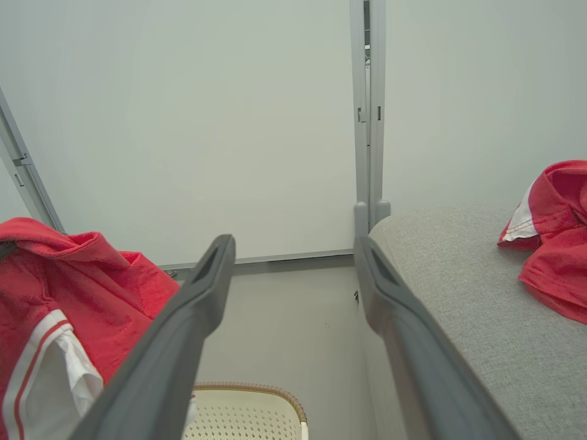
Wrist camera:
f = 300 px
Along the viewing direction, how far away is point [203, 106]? 30.8 inches
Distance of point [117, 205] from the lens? 35.5 inches
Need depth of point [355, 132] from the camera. 31.7 inches
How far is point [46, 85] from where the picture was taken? 29.8 inches
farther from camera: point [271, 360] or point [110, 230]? point [110, 230]
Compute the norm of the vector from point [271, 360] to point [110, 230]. 25.9 inches
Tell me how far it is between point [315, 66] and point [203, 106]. 12.1 inches
